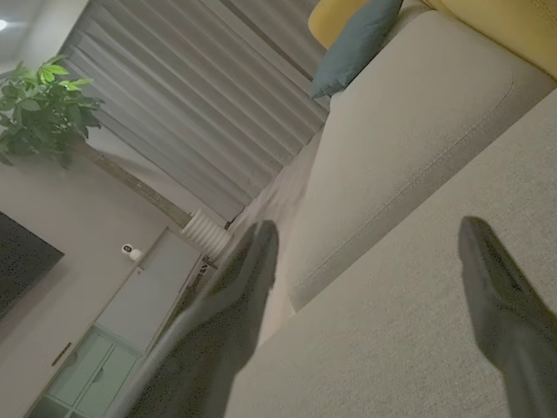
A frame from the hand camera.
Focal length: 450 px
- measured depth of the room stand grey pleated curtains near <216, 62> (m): 4.0
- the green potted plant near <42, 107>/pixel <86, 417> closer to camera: pixel <86, 417>
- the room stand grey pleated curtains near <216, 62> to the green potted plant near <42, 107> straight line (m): 1.3
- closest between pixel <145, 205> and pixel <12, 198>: pixel <12, 198>
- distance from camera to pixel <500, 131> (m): 0.6
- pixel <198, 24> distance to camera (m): 3.8
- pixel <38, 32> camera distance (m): 4.1
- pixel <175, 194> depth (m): 4.4
